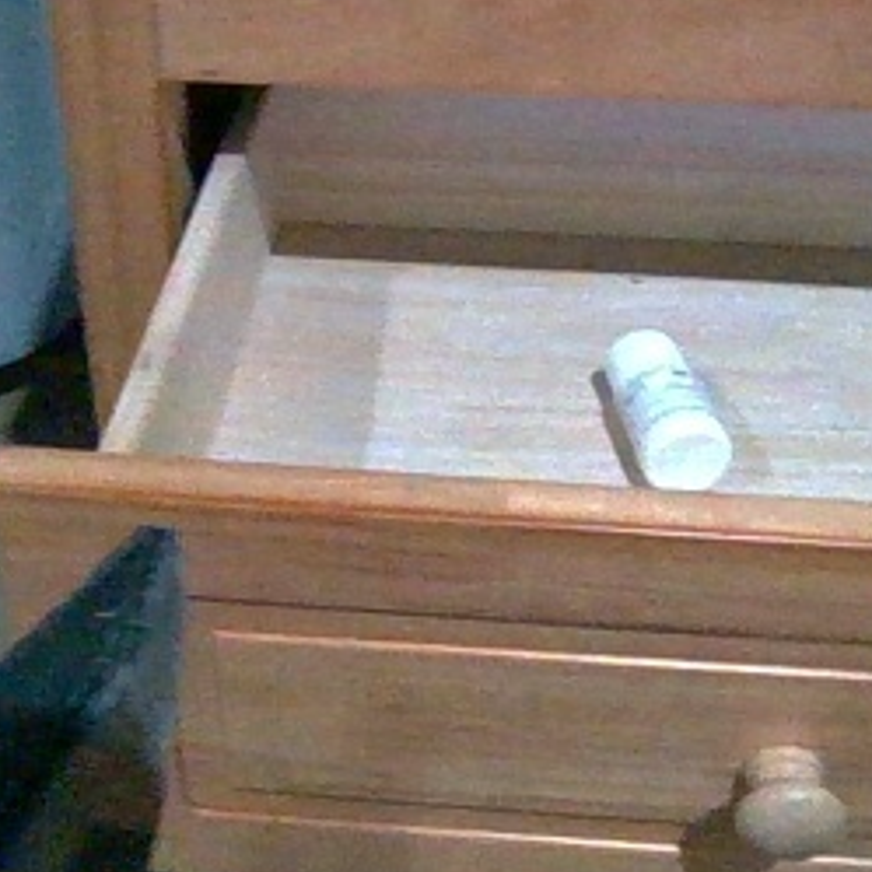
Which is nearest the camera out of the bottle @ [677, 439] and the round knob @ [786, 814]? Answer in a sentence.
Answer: From the camera's viewpoint, the closer of the bottle @ [677, 439] and the round knob @ [786, 814] is the round knob.
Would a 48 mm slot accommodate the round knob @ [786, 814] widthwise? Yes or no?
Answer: Yes
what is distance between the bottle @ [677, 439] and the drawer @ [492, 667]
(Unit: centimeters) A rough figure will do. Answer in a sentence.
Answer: The estimated distance from the drawer @ [492, 667] to the bottle @ [677, 439] is 14 cm.
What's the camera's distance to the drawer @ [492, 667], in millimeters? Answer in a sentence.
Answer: From where the picture was taken, the drawer @ [492, 667] is about 315 mm away.
